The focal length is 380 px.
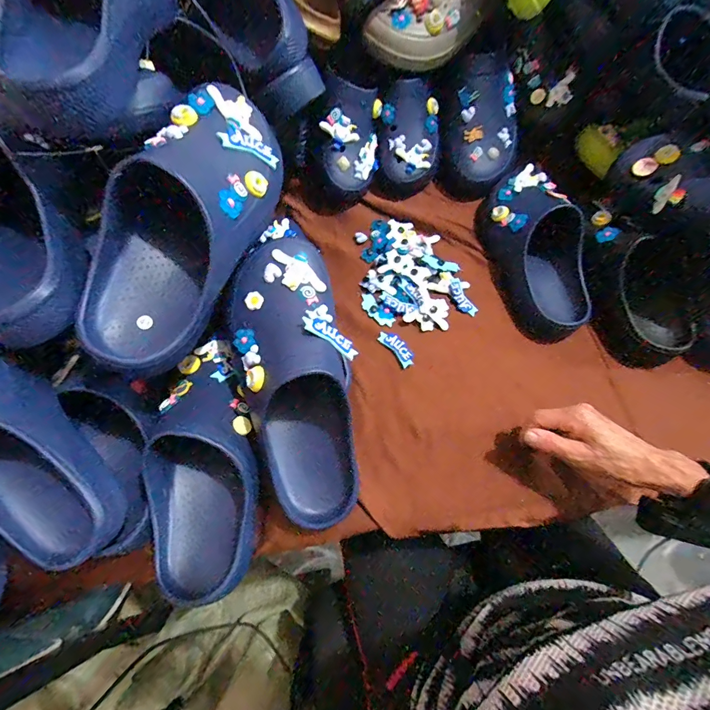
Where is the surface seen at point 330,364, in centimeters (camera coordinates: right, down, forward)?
(-2.4, 1.0, 36.5)

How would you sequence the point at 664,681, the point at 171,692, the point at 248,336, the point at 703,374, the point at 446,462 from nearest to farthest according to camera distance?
the point at 664,681, the point at 248,336, the point at 446,462, the point at 703,374, the point at 171,692

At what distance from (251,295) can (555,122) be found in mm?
570

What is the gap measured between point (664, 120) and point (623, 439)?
1.821 ft

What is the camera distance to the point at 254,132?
15.33 inches

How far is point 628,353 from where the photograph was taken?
1.718ft

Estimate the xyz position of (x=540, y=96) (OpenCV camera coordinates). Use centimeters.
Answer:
(28.5, -39.8, 58.1)

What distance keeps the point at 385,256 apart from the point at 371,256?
2.3cm

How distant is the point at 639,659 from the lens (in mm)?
205

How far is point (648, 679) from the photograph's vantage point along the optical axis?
196mm

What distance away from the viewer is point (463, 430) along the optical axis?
47.3 cm

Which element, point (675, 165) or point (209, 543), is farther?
point (675, 165)

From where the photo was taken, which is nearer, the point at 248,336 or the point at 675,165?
the point at 248,336

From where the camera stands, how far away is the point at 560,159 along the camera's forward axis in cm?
65.7

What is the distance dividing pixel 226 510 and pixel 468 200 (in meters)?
0.577

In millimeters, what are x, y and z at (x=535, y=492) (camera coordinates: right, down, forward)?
(209, 159, 437)

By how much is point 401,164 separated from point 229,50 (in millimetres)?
272

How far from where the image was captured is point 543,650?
0.759ft

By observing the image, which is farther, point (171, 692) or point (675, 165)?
point (171, 692)

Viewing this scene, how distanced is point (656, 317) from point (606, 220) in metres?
0.148

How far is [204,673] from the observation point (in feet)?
2.370

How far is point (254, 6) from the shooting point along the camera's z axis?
17.30 inches

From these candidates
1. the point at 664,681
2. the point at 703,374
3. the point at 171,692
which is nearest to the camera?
the point at 664,681
